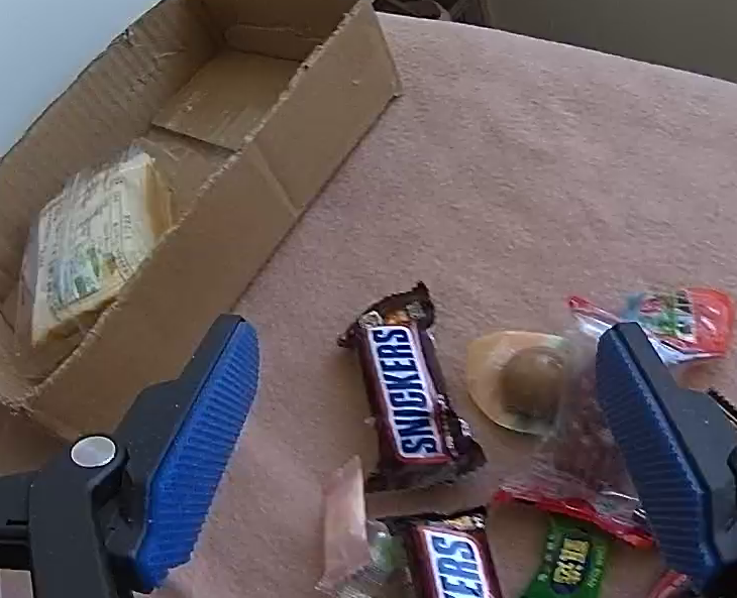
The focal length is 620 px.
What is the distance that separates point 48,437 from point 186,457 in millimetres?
246

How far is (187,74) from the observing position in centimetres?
39.1

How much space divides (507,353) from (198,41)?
11.90 inches

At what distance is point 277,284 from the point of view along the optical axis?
0.29m

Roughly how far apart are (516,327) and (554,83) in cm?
13.3

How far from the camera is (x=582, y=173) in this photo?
0.26 metres

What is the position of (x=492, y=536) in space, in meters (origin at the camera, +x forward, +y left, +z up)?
(0.201, -0.040, -0.084)

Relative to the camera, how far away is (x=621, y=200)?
0.24 meters

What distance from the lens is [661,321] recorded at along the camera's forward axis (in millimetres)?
194

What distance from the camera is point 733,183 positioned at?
0.23m

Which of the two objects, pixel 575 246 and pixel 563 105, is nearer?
pixel 575 246

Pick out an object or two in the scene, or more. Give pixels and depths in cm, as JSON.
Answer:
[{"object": "box", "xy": [268, 178], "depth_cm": 26.7}]

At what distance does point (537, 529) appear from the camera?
0.645 ft

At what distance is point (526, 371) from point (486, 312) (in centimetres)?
3.8

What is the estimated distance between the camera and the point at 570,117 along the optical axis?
274 millimetres

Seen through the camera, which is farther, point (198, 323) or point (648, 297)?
point (198, 323)

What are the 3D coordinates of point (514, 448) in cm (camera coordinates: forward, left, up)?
(21.4, -5.0, -5.4)

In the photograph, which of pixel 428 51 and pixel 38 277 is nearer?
pixel 38 277
